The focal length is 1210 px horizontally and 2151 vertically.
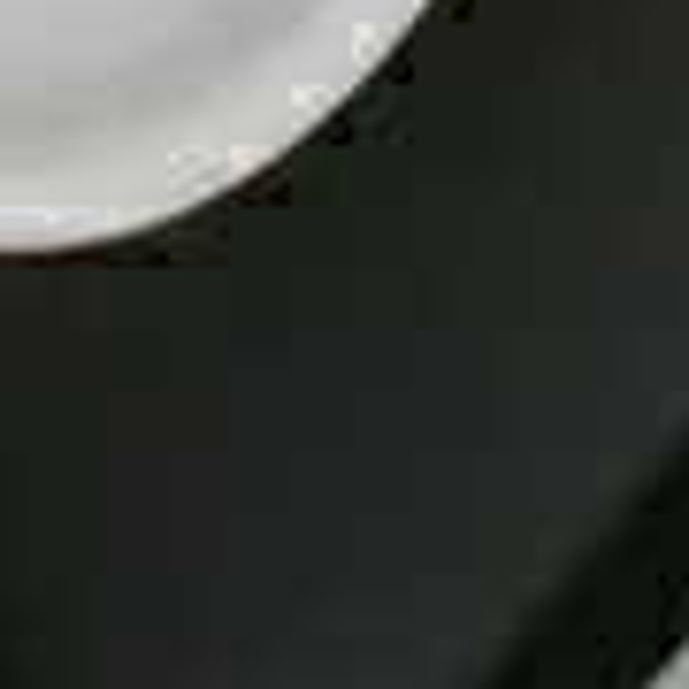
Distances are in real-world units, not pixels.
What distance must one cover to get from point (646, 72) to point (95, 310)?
93mm

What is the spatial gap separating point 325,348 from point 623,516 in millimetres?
55

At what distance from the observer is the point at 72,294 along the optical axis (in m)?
0.200

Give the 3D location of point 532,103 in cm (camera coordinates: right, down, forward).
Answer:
(3.1, -2.2, 19.5)

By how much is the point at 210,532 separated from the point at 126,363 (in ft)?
0.072

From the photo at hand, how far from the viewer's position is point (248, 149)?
165mm

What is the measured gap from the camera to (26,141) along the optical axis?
0.176m

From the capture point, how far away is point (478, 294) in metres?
0.202

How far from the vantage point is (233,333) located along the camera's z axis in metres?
0.202

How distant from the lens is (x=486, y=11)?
19.2 centimetres

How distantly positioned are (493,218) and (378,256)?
0.019 metres

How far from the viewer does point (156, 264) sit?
7.88 inches

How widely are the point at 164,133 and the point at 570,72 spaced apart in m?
0.067

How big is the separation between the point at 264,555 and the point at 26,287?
0.156 feet

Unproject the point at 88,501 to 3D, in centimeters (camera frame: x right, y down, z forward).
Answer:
(-4.3, 1.5, 20.8)

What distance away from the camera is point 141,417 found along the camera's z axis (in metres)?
0.205

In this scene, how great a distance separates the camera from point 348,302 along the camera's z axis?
20.2 cm

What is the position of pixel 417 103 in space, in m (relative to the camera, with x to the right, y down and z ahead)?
(0.012, -0.022, 0.195)
